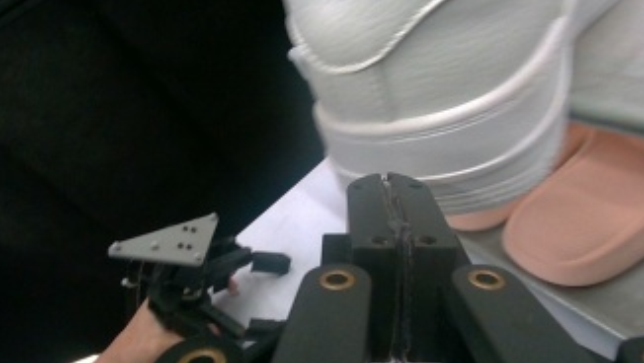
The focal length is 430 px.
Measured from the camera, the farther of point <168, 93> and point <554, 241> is point <168, 93>.
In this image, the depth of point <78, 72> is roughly 109.1 centimetres.
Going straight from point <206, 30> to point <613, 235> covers 114.8 centimetres.
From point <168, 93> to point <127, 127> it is 14.2 centimetres.
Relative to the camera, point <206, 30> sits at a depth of 120.1 centimetres.
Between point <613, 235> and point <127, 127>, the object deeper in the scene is point <127, 127>.
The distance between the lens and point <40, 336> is 122.4 centimetres.
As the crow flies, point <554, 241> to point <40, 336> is 137.7 centimetres.
